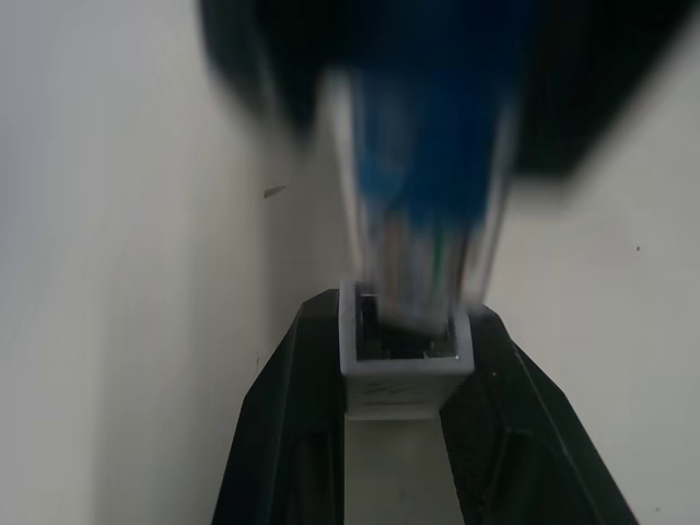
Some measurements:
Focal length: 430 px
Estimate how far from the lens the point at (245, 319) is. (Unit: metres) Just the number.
0.117
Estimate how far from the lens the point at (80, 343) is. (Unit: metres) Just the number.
0.116
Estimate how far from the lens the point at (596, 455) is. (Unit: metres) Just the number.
0.059
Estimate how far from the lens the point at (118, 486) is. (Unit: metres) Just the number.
0.101
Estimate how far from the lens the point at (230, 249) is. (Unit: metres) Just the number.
0.127
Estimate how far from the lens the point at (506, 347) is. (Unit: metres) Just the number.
0.070
